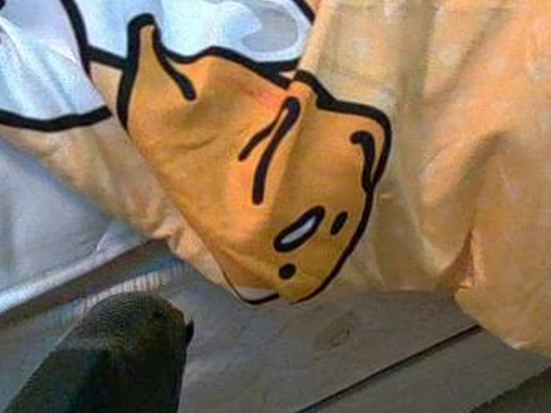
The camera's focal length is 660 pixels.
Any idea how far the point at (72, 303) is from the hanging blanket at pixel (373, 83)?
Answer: around 18.3 cm
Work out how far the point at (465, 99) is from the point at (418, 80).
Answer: around 3.1 cm
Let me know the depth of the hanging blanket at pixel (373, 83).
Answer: around 32.0 cm
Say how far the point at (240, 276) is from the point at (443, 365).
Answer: around 35.9 cm
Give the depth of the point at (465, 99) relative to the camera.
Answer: around 35.1 cm
